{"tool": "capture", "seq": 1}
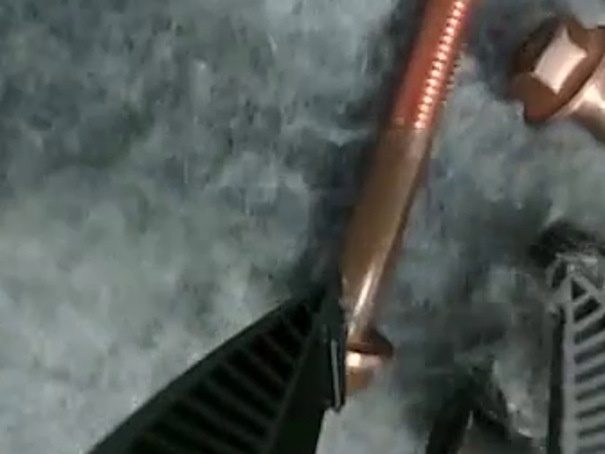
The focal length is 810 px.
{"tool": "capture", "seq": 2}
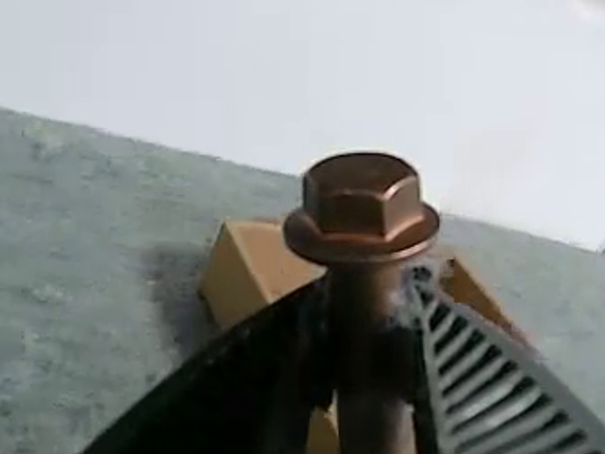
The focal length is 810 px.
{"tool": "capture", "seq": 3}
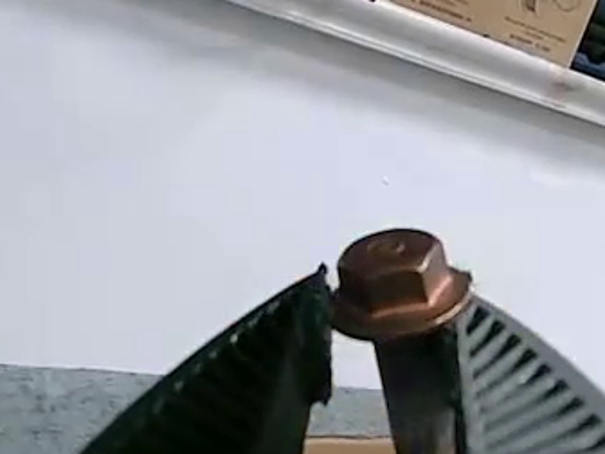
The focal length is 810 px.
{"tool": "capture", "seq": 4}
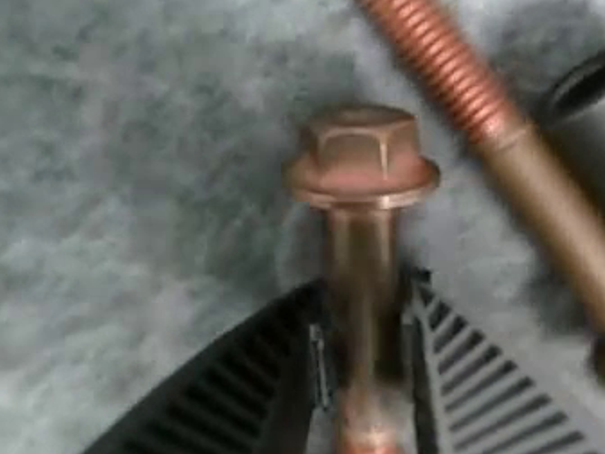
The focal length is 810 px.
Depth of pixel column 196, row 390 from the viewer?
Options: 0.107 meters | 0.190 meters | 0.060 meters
0.107 meters
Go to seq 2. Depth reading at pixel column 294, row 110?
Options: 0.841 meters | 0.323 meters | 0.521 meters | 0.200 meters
0.521 meters
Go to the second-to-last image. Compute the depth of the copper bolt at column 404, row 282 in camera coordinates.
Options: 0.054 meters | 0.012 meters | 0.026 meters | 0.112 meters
0.112 meters
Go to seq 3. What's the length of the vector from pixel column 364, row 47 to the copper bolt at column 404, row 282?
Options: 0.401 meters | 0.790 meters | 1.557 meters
0.401 meters
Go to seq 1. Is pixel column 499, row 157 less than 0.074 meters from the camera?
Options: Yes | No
No
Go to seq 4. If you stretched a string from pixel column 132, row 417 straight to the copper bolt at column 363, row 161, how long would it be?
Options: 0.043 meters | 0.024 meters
0.043 meters
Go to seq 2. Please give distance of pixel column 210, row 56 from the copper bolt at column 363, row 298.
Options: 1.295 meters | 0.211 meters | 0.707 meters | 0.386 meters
0.386 meters
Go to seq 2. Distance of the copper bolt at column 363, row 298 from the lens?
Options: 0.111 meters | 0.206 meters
0.111 meters
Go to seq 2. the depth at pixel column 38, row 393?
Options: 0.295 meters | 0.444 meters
0.295 meters
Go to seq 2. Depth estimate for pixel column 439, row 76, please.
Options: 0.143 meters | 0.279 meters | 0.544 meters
0.544 meters
